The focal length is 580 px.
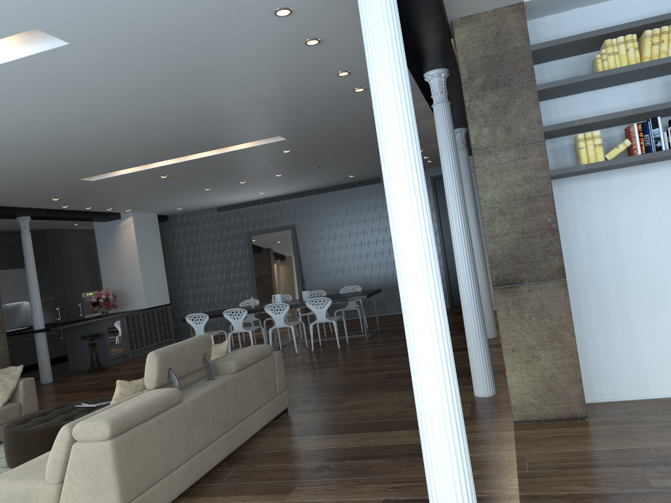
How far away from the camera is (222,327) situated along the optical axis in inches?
543

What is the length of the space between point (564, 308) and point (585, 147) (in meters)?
1.15

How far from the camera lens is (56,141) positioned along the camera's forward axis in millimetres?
5961

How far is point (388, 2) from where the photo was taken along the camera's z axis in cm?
227

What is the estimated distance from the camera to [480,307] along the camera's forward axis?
509cm

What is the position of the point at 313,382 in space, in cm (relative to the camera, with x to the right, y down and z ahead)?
(-26, 152, 677)

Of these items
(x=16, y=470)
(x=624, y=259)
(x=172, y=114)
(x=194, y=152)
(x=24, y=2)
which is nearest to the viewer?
(x=24, y=2)

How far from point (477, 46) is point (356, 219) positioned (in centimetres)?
866

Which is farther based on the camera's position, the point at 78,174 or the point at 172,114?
the point at 78,174

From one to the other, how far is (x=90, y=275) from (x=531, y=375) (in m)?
12.3

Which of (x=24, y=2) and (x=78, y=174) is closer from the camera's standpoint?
(x=24, y=2)

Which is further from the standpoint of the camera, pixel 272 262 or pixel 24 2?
pixel 272 262

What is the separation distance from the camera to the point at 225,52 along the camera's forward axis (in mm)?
4248

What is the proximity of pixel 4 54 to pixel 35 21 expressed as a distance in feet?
2.20

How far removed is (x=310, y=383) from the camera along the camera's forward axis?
672 cm

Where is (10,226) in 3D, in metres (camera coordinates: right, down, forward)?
(-6.58, -0.50, 11.78)

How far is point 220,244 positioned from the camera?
45.1ft

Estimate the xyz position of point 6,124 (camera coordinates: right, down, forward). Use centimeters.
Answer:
(-292, -113, 516)

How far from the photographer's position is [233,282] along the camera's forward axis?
13.7 m

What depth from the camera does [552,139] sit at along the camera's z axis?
4.49 meters

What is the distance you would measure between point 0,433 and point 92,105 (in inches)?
138

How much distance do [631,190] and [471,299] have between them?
153 centimetres

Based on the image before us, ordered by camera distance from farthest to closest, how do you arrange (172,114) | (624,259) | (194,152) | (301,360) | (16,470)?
(301,360) > (194,152) > (172,114) > (624,259) > (16,470)
